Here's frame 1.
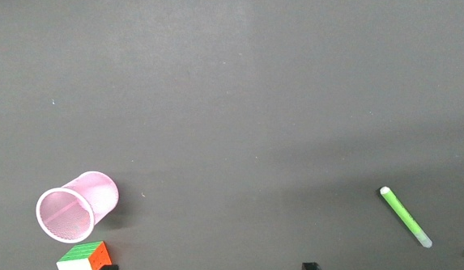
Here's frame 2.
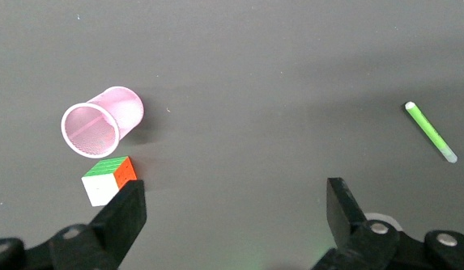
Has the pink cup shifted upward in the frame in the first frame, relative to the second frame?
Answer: no
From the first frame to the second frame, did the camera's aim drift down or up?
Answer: down
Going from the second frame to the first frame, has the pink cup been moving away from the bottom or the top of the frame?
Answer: the top
